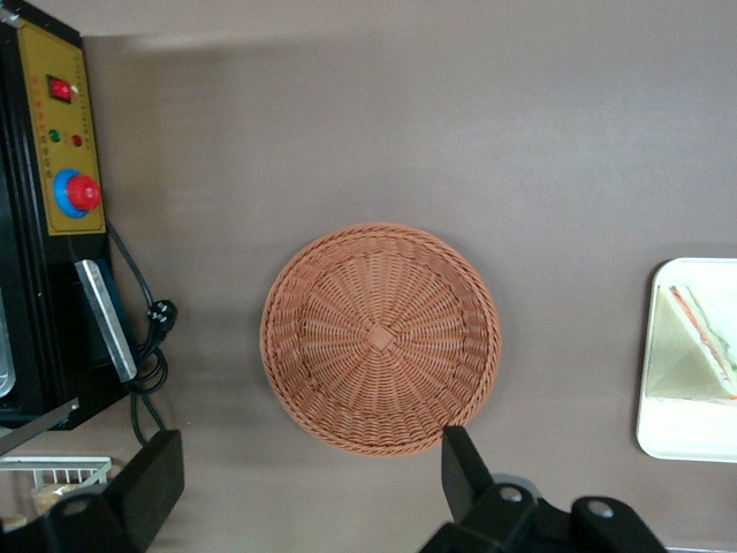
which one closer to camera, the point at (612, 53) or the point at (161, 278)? the point at (612, 53)
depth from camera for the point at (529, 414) 59.9 centimetres
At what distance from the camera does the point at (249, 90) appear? 56.8 centimetres
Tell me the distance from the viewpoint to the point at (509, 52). 53.6 centimetres
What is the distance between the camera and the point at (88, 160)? 56.2 centimetres
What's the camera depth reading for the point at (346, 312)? 58.7 centimetres
